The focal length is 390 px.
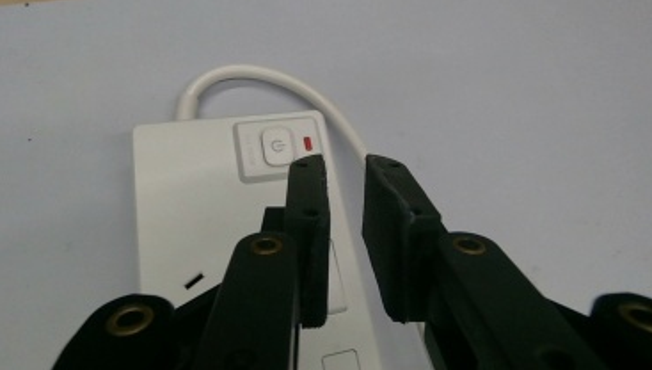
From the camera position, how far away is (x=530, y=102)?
241 millimetres

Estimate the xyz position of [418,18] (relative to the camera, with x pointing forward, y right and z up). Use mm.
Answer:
(249, 59, 107)

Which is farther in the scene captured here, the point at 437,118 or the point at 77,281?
the point at 437,118

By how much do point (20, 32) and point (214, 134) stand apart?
124 mm

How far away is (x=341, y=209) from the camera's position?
0.17m

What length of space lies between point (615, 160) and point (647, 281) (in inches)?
2.83

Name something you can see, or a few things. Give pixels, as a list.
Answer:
- white cord [274,79]

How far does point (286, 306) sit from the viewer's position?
6.0cm

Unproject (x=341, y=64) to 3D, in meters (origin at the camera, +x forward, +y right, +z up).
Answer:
(0.224, 0.009, 0.070)

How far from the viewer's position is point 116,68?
19.6cm

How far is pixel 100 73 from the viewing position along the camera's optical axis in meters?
0.19

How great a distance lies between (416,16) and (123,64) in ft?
0.58

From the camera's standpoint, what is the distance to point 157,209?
0.497 feet

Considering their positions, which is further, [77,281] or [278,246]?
[77,281]

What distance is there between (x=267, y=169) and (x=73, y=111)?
104 millimetres

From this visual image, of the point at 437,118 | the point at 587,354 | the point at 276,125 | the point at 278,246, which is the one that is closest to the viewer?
the point at 587,354

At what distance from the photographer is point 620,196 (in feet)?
0.74

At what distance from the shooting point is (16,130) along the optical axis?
17.5cm
